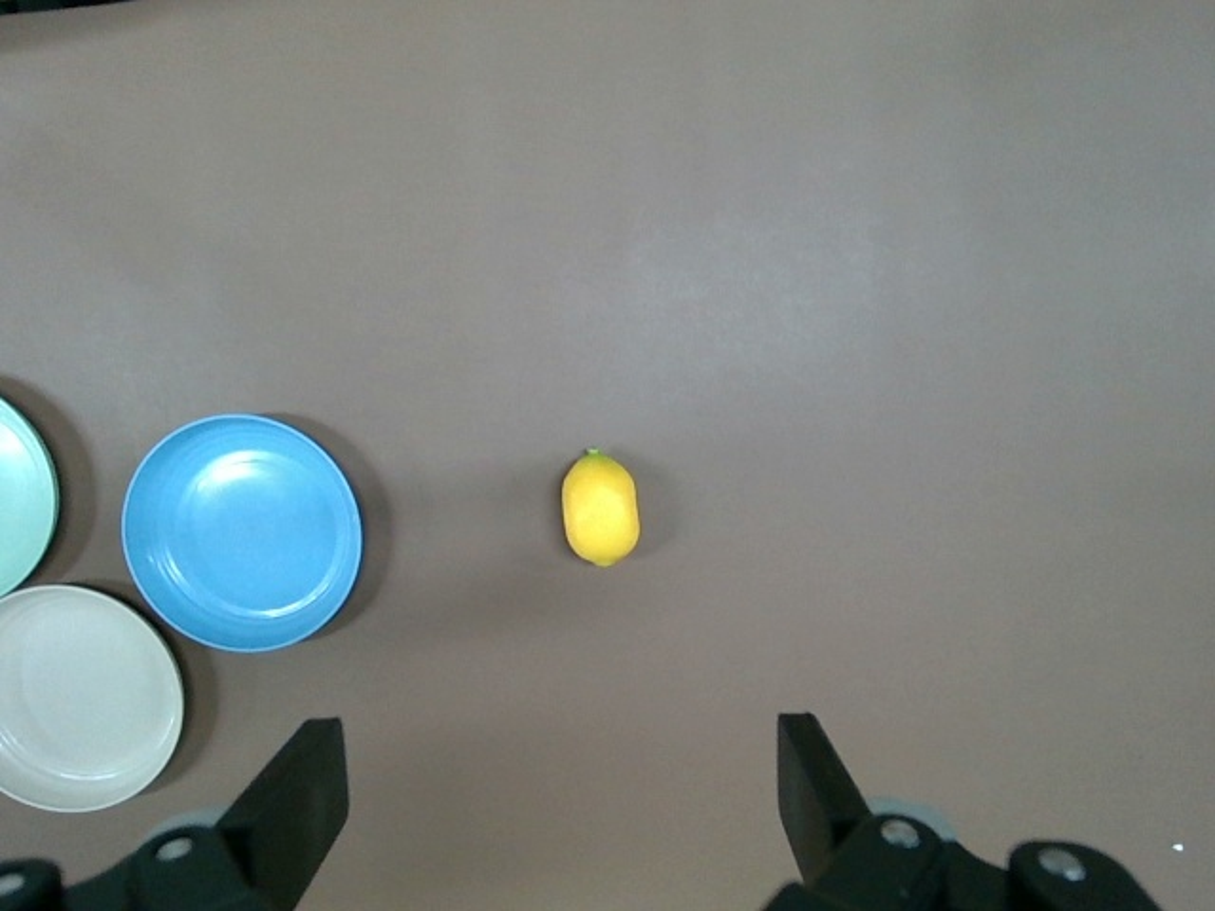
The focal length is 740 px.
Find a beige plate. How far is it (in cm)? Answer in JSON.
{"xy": [78, 701], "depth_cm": 63.8}
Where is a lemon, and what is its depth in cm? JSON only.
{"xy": [602, 509], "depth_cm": 56.3}
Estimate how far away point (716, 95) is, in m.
0.59
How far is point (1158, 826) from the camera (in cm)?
64.2
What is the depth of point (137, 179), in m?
0.61
